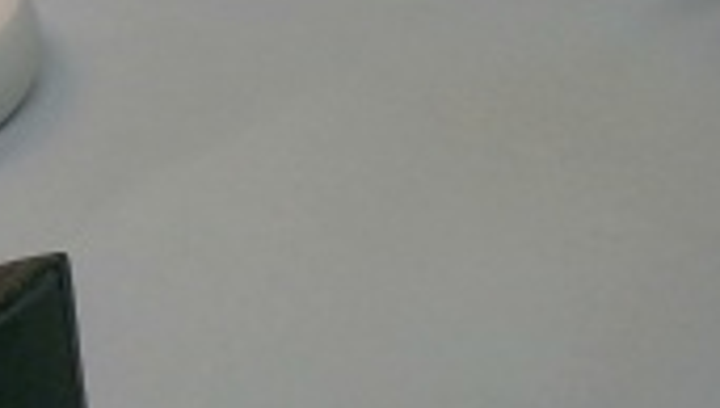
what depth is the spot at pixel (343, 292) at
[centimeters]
The depth is 23.2 cm.
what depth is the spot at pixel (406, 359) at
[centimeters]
The depth is 21.3 cm.
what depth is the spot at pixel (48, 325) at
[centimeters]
The depth is 8.7 cm.
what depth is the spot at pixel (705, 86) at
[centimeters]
The depth is 31.9 cm.
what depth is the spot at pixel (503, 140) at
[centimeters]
The depth is 28.9 cm.
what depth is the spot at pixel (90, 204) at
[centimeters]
The depth is 26.1 cm.
